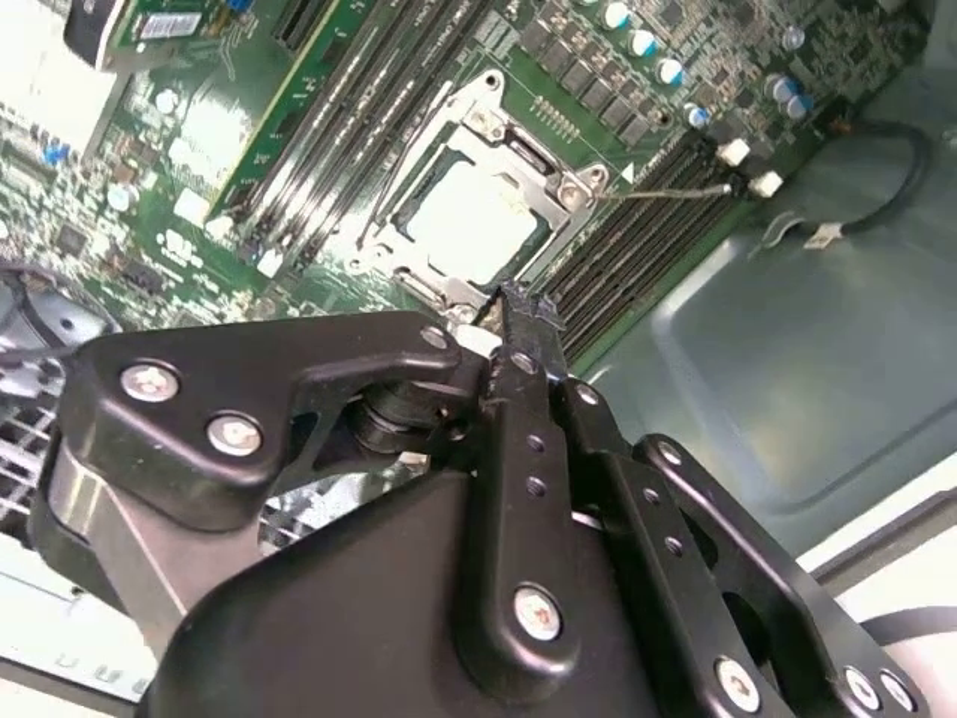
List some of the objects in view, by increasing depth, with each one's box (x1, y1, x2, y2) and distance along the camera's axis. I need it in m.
black cable: [790, 121, 933, 236]; 0.190 m
green RAM module: [211, 0, 375, 217]; 0.194 m
green motherboard: [0, 0, 926, 369]; 0.233 m
black cable: [0, 262, 123, 334]; 0.262 m
black cable: [22, 293, 66, 349]; 0.266 m
black cable: [861, 606, 957, 648]; 0.275 m

